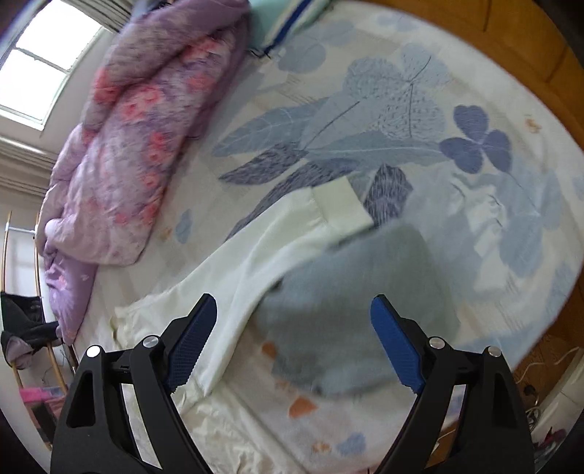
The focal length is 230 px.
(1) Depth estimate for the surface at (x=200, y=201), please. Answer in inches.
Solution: 16.8in.
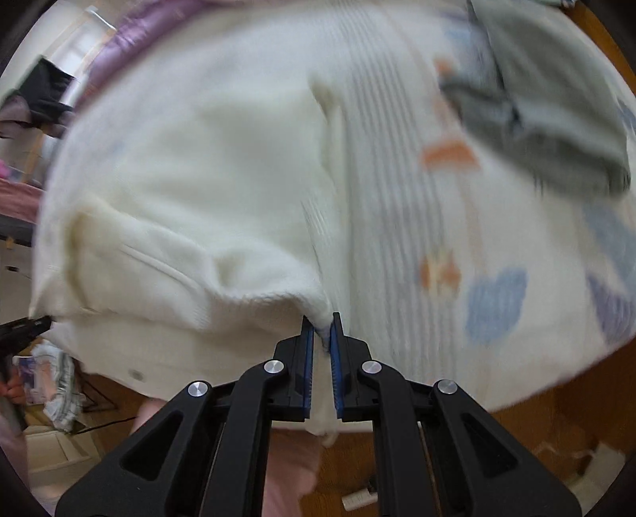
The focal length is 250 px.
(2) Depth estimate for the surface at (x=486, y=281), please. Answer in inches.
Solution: 5.5in.
